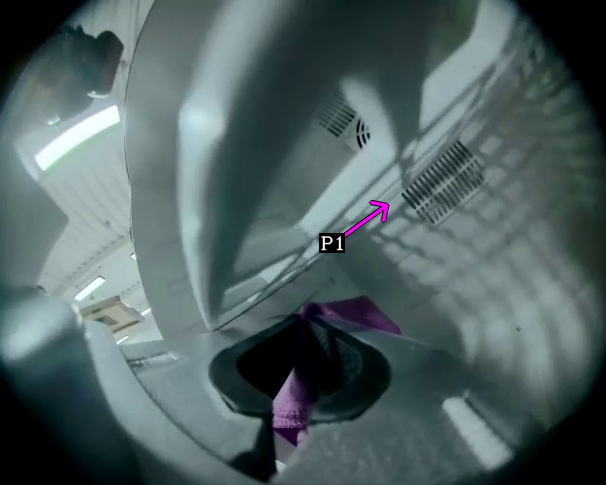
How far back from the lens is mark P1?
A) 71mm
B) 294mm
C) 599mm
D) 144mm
D

